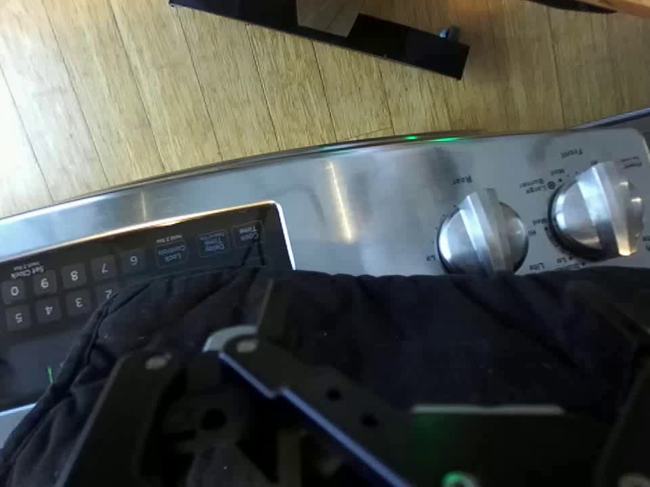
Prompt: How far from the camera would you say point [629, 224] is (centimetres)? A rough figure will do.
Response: 28cm

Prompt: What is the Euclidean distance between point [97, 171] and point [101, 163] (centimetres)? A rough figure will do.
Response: 2cm

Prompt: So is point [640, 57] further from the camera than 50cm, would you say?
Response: Yes

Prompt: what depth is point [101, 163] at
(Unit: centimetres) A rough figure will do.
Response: 113cm

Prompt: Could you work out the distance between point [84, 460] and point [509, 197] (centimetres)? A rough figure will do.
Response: 27cm

